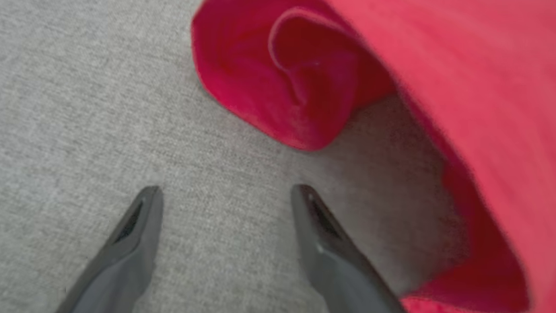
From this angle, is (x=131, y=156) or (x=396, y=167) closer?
(x=131, y=156)

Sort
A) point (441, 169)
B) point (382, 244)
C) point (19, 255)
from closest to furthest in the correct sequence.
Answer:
1. point (19, 255)
2. point (382, 244)
3. point (441, 169)

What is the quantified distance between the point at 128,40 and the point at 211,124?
4.6cm

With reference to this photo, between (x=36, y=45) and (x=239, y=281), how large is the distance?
0.106 m

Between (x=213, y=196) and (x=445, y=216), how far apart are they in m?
0.079

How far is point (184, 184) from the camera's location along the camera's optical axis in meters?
0.097

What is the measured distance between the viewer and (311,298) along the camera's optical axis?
93 millimetres

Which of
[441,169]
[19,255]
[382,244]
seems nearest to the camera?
[19,255]

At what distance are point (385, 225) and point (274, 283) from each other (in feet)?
0.136

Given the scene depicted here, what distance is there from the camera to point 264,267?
9.3 centimetres

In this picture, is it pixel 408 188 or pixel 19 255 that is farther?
pixel 408 188

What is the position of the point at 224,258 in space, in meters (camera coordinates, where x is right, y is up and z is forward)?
(-0.015, -0.029, 0.091)

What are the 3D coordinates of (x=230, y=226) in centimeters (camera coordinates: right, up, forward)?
(-1.4, -2.1, 9.5)

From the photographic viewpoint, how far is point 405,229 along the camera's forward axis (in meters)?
0.111

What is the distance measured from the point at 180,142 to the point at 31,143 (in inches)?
1.75

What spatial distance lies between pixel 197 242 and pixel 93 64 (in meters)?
0.072

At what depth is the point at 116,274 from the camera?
0.070 metres

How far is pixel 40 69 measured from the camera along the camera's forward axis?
102 millimetres

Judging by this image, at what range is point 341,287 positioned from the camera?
7.2 cm

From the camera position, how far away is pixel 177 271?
3.40 inches

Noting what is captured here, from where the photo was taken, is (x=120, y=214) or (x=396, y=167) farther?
(x=396, y=167)

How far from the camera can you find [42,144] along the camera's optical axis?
0.300 feet

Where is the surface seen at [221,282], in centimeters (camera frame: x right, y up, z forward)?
(-1.5, -3.5, 8.8)
